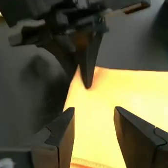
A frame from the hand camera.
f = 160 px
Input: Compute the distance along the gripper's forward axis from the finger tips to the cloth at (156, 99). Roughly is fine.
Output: about 9 cm
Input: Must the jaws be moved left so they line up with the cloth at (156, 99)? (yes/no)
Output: no
